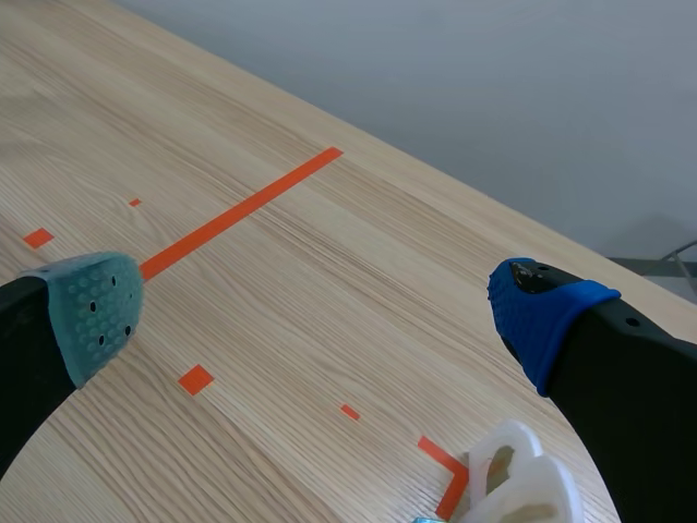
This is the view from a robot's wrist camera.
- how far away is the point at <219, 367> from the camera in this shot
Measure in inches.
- 13.3 inches
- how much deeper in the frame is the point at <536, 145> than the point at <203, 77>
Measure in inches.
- 19.4 inches
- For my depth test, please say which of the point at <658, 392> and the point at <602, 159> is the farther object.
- The point at <602, 159>
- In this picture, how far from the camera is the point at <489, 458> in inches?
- 11.2 inches
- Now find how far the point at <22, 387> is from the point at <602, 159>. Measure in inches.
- 53.6 inches
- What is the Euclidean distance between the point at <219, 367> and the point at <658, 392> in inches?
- 12.5 inches
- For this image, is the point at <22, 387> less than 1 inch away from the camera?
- No
